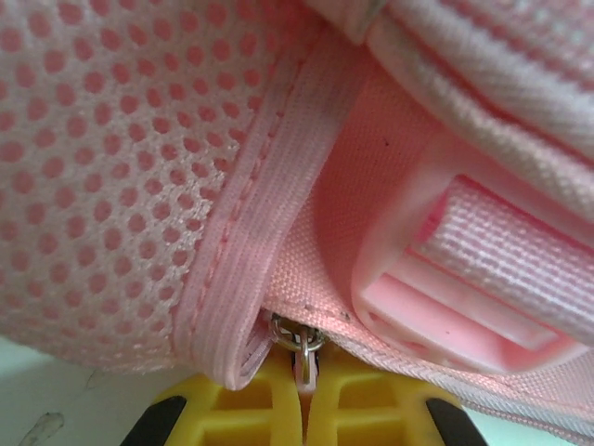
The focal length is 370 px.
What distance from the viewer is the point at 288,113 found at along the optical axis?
0.061 metres

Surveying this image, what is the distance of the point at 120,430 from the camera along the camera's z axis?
0.295ft

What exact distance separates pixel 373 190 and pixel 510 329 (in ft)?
0.123

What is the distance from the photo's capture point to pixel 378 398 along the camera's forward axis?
0.070 metres

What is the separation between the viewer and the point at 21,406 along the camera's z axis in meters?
0.087

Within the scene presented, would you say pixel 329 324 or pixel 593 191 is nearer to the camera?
pixel 593 191

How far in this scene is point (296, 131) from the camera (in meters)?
0.062

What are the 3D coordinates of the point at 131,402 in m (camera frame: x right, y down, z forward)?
(-0.042, 0.045, 0.093)

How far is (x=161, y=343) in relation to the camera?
69mm

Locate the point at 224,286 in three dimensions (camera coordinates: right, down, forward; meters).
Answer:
(-0.013, 0.011, 0.067)

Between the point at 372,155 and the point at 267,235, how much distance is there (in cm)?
2.4

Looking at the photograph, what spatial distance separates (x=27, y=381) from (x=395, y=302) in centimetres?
9.0

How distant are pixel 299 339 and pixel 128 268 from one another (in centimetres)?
3.8

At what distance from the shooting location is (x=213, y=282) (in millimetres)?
67

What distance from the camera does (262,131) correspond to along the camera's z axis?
6.2cm

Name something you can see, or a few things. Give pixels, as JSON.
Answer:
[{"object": "pink buckle", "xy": [445, 308]}]
